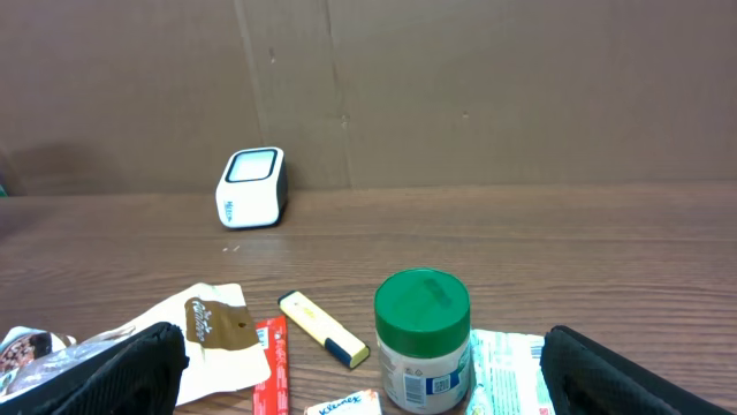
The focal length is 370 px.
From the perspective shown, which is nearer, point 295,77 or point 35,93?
point 295,77

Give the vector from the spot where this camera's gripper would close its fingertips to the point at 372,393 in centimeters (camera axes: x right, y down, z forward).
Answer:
(0.5, 9.6, 16.5)

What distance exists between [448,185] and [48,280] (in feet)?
1.914

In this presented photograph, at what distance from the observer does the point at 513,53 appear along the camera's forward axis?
0.518 metres

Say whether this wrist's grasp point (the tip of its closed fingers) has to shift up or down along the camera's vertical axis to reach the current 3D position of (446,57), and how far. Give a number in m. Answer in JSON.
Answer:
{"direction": "up", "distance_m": 0.250}

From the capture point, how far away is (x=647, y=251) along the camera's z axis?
0.406 metres

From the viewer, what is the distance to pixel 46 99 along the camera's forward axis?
2.328 feet

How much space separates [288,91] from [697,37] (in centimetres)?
56.3

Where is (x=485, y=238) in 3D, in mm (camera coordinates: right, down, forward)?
(151, 40, 468)

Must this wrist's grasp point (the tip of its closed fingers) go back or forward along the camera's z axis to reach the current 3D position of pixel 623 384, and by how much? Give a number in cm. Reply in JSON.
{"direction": "back", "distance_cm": 2.9}

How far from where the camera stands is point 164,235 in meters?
0.565

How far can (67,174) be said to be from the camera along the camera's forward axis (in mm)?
782

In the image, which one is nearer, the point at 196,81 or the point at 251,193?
the point at 251,193

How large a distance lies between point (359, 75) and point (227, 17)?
0.735 ft

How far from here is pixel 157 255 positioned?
0.512m

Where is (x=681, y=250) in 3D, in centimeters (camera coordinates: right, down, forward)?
(34.4, 4.9, 40.2)

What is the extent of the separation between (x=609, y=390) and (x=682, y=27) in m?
0.595

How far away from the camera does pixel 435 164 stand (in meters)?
0.610

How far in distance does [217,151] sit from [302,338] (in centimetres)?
45.6

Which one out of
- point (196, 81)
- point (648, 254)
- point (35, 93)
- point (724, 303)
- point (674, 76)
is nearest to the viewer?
point (724, 303)

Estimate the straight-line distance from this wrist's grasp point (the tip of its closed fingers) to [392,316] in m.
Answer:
0.151

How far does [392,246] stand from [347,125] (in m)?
0.237

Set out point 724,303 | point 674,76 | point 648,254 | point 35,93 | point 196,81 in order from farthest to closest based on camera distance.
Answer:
point 35,93
point 196,81
point 674,76
point 648,254
point 724,303

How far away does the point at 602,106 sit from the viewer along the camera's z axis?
0.525 metres

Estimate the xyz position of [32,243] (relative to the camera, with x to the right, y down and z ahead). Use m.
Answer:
(-0.529, 0.060, 0.588)

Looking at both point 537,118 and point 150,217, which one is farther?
point 150,217

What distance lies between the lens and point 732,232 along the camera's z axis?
42.2 cm
